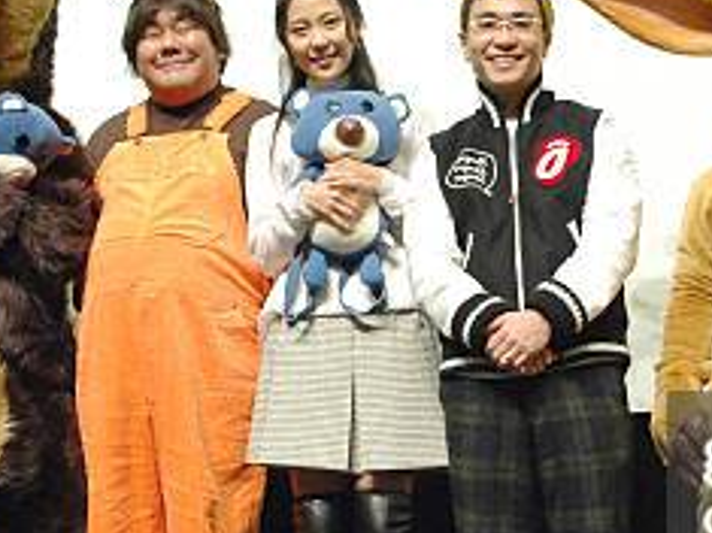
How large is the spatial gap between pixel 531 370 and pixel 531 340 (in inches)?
2.5

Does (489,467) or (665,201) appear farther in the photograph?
(665,201)

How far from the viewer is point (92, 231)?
2706mm

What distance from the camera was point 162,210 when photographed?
2.59m

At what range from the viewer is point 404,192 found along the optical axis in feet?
7.98

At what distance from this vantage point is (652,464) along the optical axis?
2.63 m

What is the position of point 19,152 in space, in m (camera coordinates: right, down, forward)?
(-0.54, -0.18, 2.69)

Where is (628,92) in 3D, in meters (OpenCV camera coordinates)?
(0.49, -0.31, 2.91)

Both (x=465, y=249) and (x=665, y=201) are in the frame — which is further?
(x=665, y=201)

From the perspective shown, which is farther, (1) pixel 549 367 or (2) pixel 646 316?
(2) pixel 646 316

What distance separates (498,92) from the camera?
7.83 feet

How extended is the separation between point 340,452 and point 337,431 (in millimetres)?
32

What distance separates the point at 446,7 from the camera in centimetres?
303

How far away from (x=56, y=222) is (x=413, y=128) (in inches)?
23.7

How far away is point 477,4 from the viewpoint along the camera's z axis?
2.39m

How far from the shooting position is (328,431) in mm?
2347

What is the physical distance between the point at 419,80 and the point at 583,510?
1.06m

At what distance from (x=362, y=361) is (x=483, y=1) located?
56 cm

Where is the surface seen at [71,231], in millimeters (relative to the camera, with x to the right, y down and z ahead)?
(-456, -56, 2673)

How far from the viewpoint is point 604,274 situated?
223cm

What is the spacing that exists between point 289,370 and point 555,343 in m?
0.42
